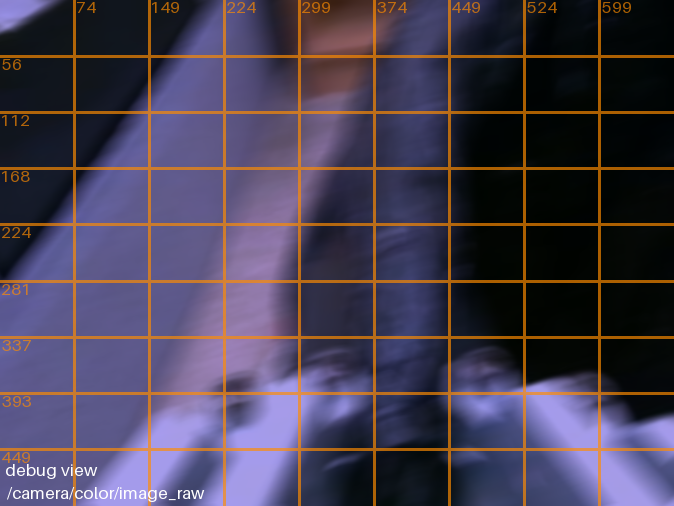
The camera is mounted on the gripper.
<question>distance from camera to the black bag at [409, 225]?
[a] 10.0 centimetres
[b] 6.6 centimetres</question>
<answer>a</answer>
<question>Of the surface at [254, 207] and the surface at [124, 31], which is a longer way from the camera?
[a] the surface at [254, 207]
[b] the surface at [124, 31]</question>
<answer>a</answer>
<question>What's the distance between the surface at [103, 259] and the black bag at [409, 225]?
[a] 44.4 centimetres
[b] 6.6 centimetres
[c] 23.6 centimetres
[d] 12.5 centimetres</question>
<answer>a</answer>
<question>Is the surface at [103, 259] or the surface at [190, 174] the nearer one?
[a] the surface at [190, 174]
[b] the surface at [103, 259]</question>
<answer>b</answer>
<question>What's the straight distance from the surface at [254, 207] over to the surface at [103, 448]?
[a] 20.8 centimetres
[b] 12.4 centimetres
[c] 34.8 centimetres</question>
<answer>c</answer>
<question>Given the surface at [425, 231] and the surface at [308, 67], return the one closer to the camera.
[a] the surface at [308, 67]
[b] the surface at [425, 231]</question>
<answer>b</answer>
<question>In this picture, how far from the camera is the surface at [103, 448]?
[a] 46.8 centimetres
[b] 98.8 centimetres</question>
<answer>a</answer>
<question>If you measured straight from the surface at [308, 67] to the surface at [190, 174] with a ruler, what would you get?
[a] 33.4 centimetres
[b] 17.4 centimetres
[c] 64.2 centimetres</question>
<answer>a</answer>
